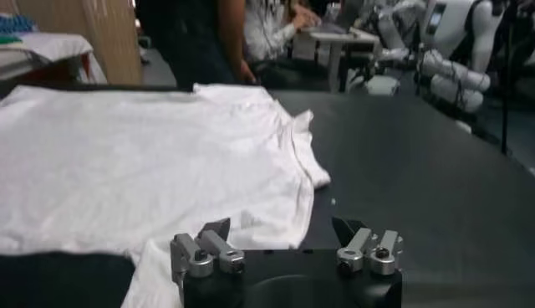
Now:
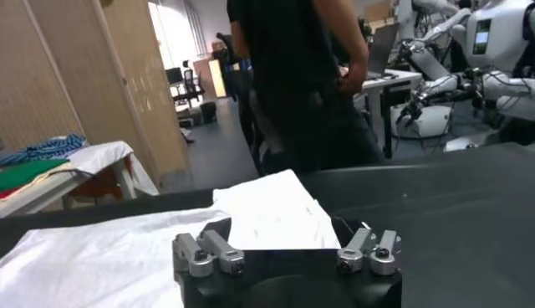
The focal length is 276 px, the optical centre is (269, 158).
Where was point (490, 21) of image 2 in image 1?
[445, 6]
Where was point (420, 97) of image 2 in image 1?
[375, 63]
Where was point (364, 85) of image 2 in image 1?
[329, 37]
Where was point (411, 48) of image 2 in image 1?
[380, 16]
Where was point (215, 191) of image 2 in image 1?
[195, 84]
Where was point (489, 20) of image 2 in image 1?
[444, 5]
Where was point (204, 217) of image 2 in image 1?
[185, 102]
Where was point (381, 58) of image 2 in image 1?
[351, 15]
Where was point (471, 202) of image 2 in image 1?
[380, 120]
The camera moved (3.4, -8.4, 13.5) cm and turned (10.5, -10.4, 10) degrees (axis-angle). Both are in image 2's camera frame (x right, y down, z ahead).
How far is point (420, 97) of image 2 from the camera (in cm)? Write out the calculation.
Match in image 1: (375, 63)
Lens distortion: small
Corrected for the turn = (375, 63) rotated by (-10.5, 10.4, -10) degrees = (415, 90)
Shift in y = 90 − 97 = -7 px, too small to triangulate
Depth ≈ 167.1 cm
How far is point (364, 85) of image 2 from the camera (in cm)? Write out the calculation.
Match in image 1: (329, 37)
Lens distortion: small
Corrected for the turn = (329, 37) rotated by (-10.5, 10.4, -10) degrees = (360, 76)
Shift in y = 76 − 85 = -9 px, too small to triangulate
Depth ≈ 126.7 cm
